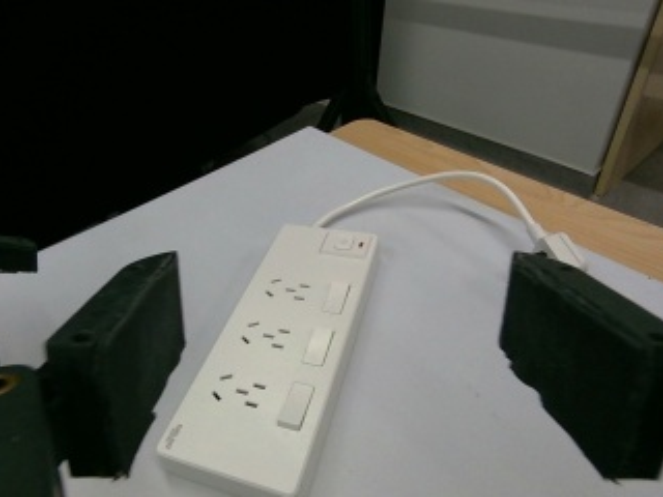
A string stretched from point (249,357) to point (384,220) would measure 19.8 cm.
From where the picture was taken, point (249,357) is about 29.0 cm away.
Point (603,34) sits 119.4 cm from the camera.
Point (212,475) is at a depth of 23.8 cm.
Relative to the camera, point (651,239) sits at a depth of 41.0 cm.
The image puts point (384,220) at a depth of 42.8 cm.
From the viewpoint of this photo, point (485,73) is 144.5 cm away.
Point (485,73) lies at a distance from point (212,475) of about 148.7 cm.
